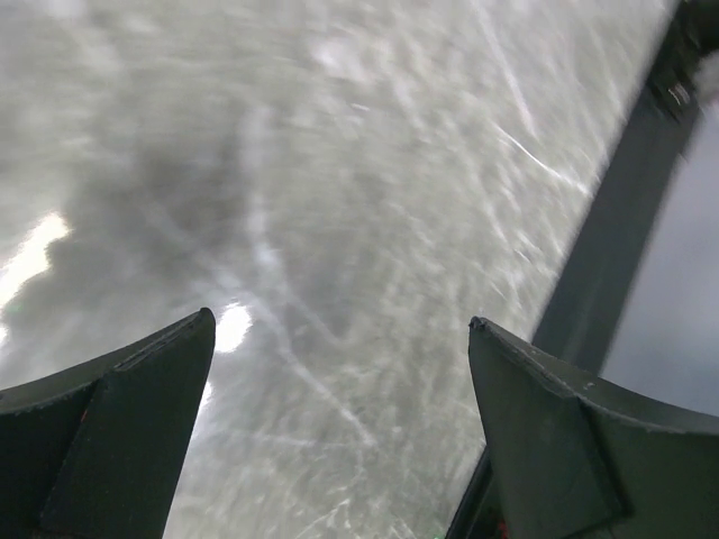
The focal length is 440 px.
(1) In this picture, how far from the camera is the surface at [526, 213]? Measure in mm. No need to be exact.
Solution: 392
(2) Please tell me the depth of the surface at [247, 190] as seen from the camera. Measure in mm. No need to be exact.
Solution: 268
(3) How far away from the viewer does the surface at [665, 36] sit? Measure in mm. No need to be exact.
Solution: 473
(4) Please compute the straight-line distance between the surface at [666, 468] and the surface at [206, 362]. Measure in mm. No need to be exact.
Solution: 125
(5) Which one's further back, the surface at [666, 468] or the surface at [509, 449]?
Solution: surface at [509, 449]
